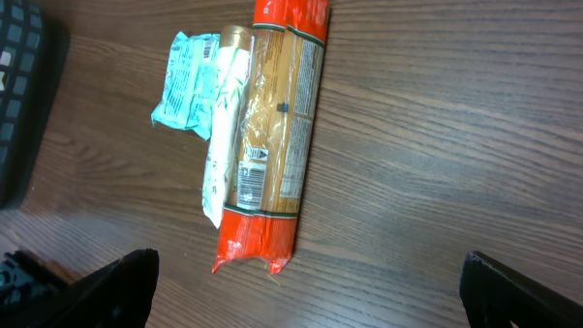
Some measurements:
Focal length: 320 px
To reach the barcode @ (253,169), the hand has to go left.
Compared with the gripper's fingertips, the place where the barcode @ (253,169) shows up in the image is higher.
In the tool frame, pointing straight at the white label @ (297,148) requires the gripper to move down.
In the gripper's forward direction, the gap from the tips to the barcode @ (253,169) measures 19.5 cm.
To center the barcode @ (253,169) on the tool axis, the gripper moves 5.3 cm left and 6.9 cm down.
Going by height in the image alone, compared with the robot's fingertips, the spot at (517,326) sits lower.
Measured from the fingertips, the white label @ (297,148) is 22.7 cm away.
